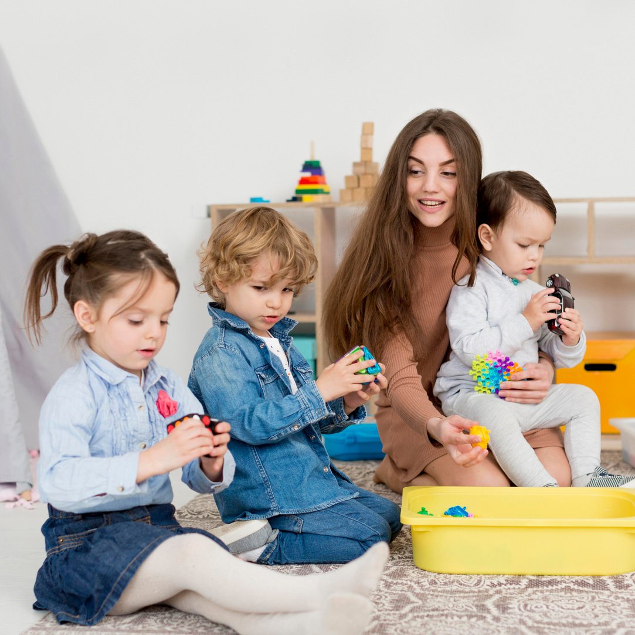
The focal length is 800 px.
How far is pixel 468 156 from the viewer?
1745mm

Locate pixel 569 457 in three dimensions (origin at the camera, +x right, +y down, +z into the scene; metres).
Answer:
(0.54, 0.30, 1.71)

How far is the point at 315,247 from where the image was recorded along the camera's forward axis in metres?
2.97

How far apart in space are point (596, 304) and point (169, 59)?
197cm

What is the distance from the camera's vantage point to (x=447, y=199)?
5.74ft

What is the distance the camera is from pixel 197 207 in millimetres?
3314

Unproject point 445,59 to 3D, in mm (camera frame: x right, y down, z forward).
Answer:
(497, -999, 3102)

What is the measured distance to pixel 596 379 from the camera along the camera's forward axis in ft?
8.43

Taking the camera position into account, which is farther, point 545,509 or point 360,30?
point 360,30

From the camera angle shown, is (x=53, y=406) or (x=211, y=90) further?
(x=211, y=90)

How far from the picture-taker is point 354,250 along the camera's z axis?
1.83 metres

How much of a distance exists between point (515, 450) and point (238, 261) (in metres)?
0.68

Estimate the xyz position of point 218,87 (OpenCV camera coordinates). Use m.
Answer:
(-0.40, -0.94, 3.27)

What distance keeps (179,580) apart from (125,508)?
164 mm

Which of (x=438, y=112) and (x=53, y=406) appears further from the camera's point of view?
(x=438, y=112)

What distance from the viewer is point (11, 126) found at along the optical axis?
8.23ft

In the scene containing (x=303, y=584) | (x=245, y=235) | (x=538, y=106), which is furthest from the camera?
(x=538, y=106)

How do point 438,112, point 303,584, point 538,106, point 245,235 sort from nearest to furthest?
point 303,584 → point 245,235 → point 438,112 → point 538,106

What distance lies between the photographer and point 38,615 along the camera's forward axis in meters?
1.29

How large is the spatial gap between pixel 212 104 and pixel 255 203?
53cm

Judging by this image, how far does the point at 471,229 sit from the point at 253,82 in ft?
5.82

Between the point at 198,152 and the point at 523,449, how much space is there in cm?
215

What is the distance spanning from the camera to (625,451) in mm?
2256
